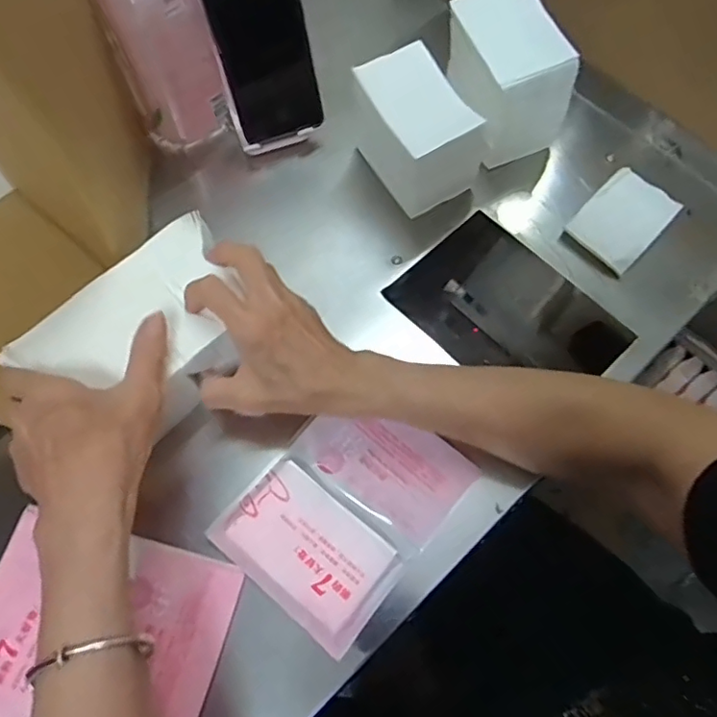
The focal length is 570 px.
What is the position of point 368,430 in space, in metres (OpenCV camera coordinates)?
(0.008, 0.054, 0.433)

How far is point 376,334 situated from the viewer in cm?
48.0

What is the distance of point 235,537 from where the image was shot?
390mm

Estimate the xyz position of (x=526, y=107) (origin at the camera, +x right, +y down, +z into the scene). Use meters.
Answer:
(0.138, -0.207, 0.470)

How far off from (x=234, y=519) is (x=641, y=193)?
1.439 feet

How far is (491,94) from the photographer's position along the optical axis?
471 millimetres

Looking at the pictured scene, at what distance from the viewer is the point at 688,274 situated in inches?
19.10

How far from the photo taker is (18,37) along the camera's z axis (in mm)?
420

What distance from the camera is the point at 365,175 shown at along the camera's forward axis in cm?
53.1

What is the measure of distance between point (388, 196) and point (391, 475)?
10.09 inches

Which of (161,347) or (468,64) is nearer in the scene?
(161,347)

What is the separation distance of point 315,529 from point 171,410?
0.14 meters

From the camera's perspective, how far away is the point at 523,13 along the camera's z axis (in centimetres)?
46.0

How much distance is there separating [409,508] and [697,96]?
1.358ft

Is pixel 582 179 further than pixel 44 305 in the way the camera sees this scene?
No

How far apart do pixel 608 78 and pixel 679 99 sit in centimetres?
6.9

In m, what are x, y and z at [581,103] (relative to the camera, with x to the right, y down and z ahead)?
(0.220, -0.252, 0.564)

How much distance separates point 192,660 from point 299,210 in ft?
1.20

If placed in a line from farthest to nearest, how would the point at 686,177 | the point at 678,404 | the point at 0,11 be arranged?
the point at 686,177 > the point at 0,11 > the point at 678,404

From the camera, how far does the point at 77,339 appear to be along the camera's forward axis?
39.3 cm

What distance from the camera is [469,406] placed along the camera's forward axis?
37.0 cm

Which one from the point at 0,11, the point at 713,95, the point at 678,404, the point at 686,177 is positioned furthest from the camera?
the point at 686,177
